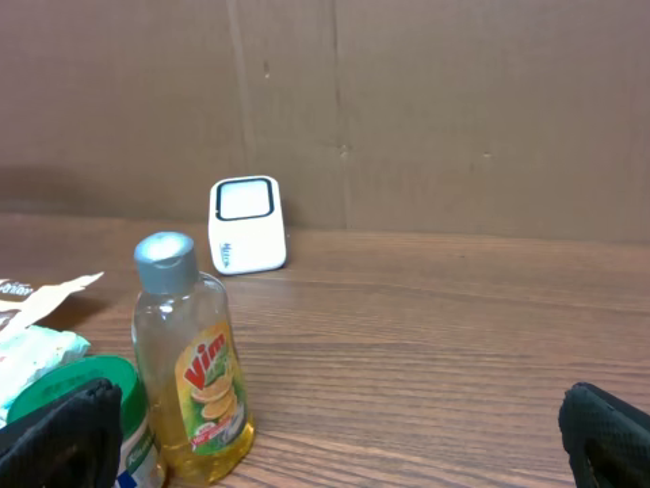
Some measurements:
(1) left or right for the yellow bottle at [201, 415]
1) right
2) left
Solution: 2
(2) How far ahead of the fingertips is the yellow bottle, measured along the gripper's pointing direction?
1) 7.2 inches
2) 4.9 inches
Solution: 2
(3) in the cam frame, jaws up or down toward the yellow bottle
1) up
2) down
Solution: 2
